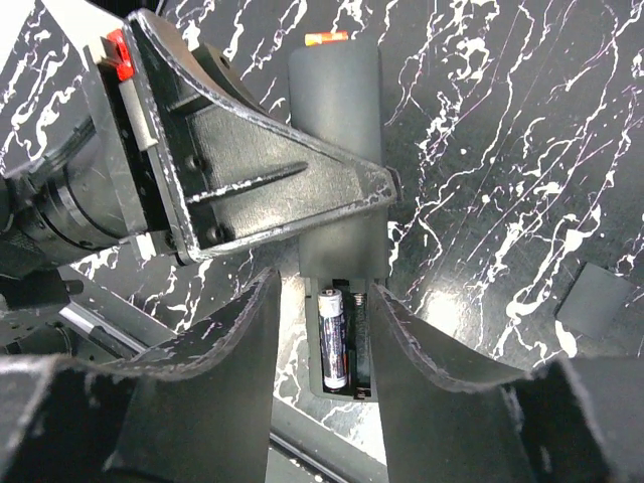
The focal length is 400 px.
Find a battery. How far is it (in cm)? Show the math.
Pixel: (329, 301)
Edges: (330, 289), (336, 389)
Size in the image = sqrt((336 - 330)^2 + (389 - 289)^2) = 100 px
Real size: about 4.4 cm
Depth = focal length * real size / size in the image = 400 * 4.4 / 100 = 17.6 cm
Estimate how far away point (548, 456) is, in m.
0.038
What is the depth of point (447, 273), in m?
0.357
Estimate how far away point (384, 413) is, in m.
0.115
